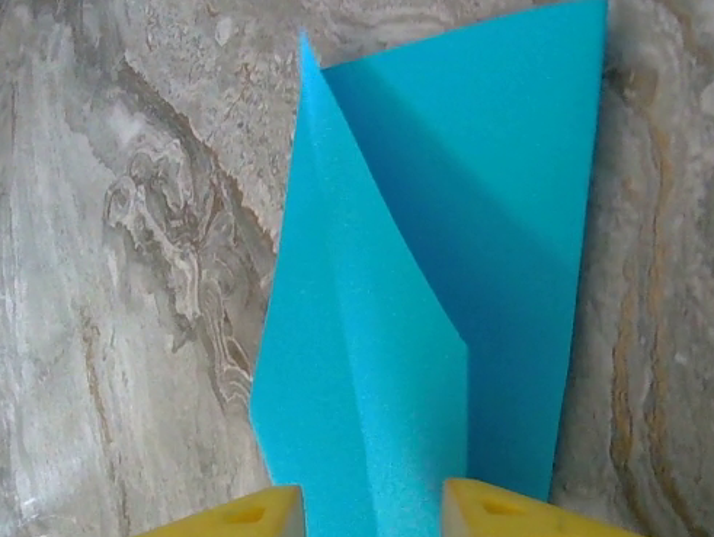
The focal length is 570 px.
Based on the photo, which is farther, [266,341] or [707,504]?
[266,341]

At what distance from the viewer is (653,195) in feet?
0.32

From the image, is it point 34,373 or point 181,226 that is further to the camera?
point 34,373

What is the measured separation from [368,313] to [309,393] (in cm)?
3.5

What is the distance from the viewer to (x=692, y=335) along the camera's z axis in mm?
91

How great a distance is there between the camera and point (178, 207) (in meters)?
0.22

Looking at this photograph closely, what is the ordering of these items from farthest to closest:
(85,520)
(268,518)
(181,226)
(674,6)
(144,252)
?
(85,520) > (144,252) > (181,226) > (674,6) > (268,518)

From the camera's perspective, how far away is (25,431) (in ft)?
1.07

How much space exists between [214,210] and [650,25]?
0.14 metres

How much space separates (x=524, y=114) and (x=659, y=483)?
72 millimetres

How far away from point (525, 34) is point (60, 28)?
318 mm

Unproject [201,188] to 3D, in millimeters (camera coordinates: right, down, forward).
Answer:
(-56, -29, 207)

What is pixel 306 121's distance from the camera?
16.0 centimetres

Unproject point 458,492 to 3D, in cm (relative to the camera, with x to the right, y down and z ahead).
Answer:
(1.5, 3.3, 8.3)

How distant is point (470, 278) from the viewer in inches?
4.67

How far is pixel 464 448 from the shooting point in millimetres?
113

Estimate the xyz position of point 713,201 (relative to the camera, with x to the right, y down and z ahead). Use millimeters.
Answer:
(58, -11, 91)

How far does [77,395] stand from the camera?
27.4cm

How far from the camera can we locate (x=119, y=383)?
24.2 cm

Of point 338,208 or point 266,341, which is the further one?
point 266,341

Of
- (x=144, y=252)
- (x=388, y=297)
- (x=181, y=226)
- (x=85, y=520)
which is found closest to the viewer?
(x=388, y=297)

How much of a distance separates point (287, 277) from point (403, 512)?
0.07 m

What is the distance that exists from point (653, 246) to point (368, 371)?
0.06 meters
